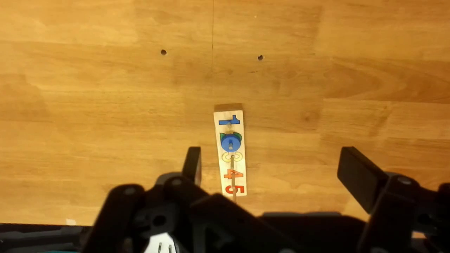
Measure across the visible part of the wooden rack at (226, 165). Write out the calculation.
Real size ≈ 5.4 cm
Edge pixels: (218, 154), (245, 152)
Size in the image = √((245 - 218)² + (154 - 152)²) = 27 px
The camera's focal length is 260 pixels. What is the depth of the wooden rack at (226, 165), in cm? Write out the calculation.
Depth = focal length × real size / size in the image = 260 × 5.4 / 27 = 52.0 cm
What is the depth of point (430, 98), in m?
0.459
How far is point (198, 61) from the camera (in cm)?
43.6
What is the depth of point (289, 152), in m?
0.527
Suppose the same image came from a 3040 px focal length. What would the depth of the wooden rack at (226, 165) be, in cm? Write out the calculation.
Depth = focal length × real size / size in the image = 3040 × 5.4 / 27 = 608.0 cm
